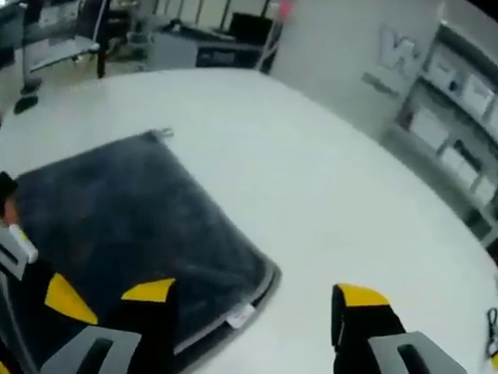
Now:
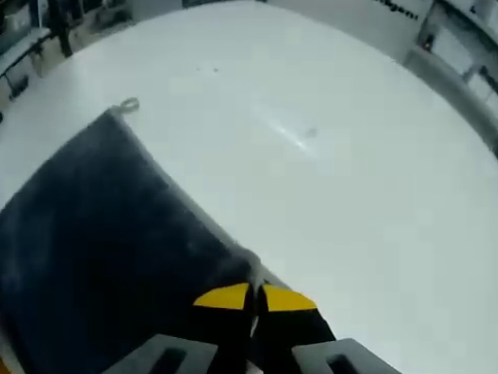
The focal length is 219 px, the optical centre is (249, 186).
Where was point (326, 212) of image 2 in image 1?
[296, 223]
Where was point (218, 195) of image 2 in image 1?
[227, 200]
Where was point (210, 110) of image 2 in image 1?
[224, 151]
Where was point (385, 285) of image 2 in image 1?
[338, 275]
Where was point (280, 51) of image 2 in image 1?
[275, 120]
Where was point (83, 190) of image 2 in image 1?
[130, 175]
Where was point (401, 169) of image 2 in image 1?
[354, 208]
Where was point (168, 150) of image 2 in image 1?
[194, 168]
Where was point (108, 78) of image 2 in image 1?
[146, 108]
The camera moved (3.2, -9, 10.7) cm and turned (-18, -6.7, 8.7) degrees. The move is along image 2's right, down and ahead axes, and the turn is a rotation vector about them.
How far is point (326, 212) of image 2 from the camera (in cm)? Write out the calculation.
Same point in image 1: (296, 223)
Lens distortion: small
Corrected for the turn = (296, 223) rotated by (18, 6.7, -8.7) degrees = (324, 144)
Shift in y = 144 - 212 = -68 px
Pixels from centre = 144 - 186 = -42 px
Depth = (focal length × move down - pixels from centre × move ahead) / shift = (219 × (-9) - (-42) × 10.7) / (-68) = (-1971 - (-449.4)) / (-68) = -1521.6 / (-68) = 22.4 cm
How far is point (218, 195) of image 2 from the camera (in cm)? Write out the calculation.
Same point in image 1: (227, 200)
Lens distortion: small
Corrected for the turn = (227, 200) rotated by (18, 6.7, -8.7) degrees = (250, 132)
Shift in y = 132 - 195 = -63 px
Pixels from centre = 132 - 186 = -54 px
Depth = (focal length × move down - pixels from centre × move ahead) / shift = (219 × (-9) - (-54) × 10.7) / (-63) = (-1971 - (-577.8)) / (-63) = -1393.2 / (-63) = 22.1 cm
